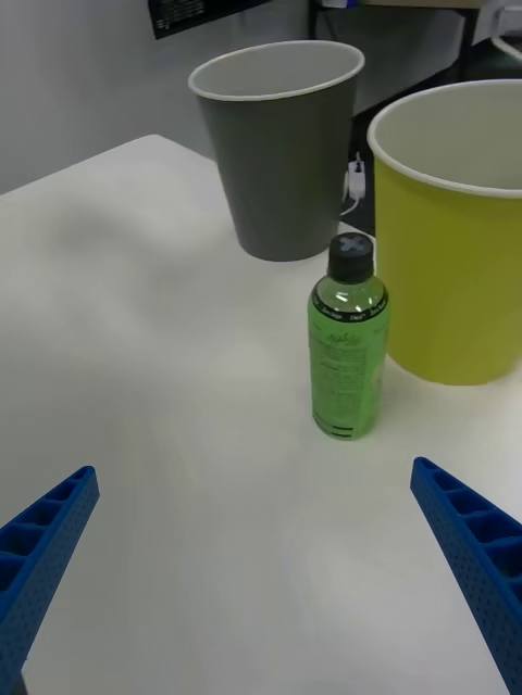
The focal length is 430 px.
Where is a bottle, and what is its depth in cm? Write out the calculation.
Location: (348, 317)
Endpoints: (309, 336), (386, 336)
Size in pixels = 386 − 309 = 77 px
Real size ≈ 5.8 cm
Depth = focal length × real size ÷ size in pixels = 430 × 5.8 ÷ 77 = 32.4 cm
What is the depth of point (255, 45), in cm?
200.4
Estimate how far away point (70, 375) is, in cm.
51.8
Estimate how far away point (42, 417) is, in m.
0.48
